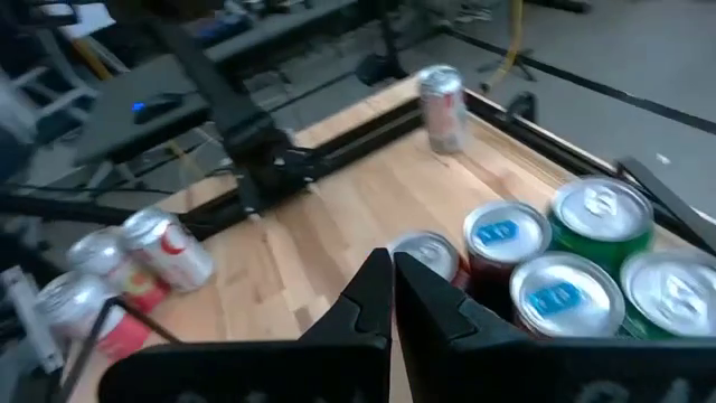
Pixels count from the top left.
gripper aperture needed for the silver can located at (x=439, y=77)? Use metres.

0.064 metres

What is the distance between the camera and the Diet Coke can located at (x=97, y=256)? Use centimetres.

44.6 centimetres

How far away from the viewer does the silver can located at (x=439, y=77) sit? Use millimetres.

522 millimetres

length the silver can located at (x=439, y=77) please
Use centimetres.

13.4 centimetres

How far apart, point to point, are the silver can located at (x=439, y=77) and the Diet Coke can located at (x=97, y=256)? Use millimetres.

510 millimetres

